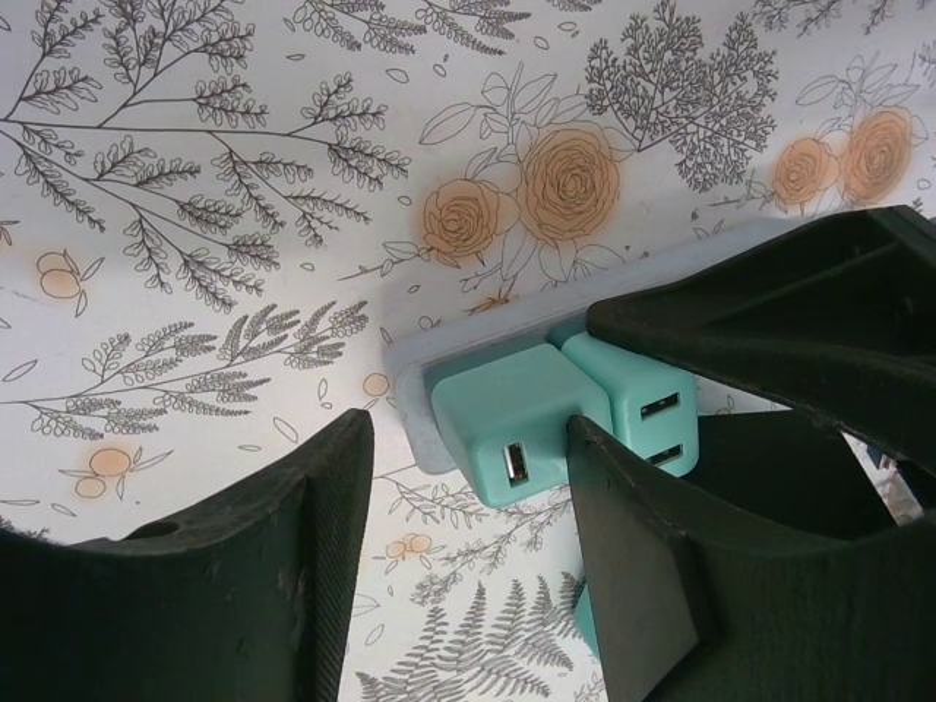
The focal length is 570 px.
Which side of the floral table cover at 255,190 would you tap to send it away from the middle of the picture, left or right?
right
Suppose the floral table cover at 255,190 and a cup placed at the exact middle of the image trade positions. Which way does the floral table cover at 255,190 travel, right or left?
right
